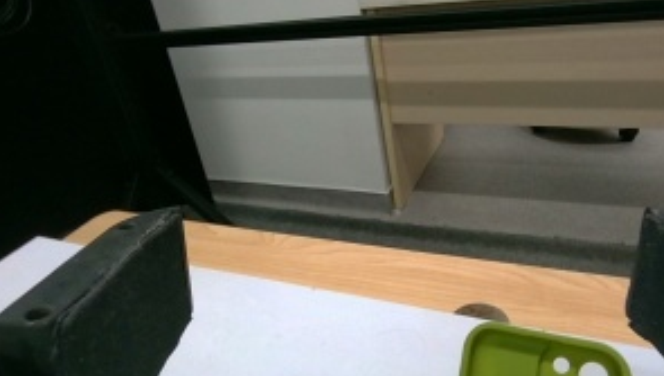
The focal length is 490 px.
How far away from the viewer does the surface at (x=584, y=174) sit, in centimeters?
Looks like 167 centimeters.
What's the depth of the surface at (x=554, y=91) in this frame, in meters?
Depth: 1.26 meters.
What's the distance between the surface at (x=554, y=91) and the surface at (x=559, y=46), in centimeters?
Roughly 12 centimeters in a straight line.
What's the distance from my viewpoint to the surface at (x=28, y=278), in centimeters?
Depth: 55 centimeters.
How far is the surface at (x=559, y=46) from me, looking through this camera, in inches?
That's 47 inches.
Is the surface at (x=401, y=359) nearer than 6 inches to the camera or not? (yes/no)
no
